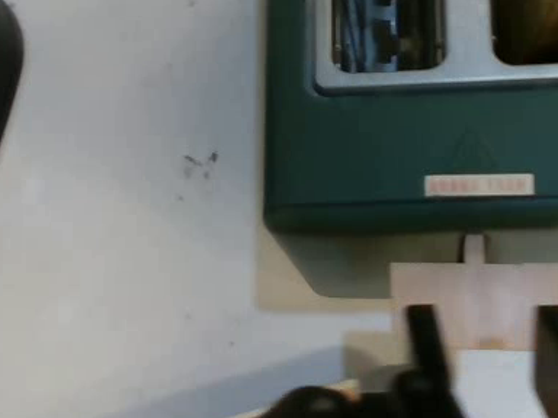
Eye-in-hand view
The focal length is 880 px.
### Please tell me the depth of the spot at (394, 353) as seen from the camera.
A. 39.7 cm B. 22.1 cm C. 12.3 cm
A

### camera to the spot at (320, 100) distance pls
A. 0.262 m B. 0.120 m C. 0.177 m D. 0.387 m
A

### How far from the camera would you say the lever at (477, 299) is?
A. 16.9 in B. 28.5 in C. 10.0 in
C

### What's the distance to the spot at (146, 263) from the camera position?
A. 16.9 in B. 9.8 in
A

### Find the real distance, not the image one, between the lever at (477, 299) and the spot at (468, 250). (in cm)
1.5 cm

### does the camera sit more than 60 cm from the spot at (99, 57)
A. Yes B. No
B

